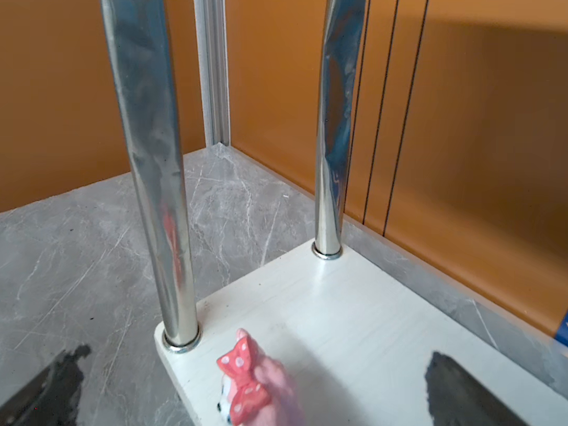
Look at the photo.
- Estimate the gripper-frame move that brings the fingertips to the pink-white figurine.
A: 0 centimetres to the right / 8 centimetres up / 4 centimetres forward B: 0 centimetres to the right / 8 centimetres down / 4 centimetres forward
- B
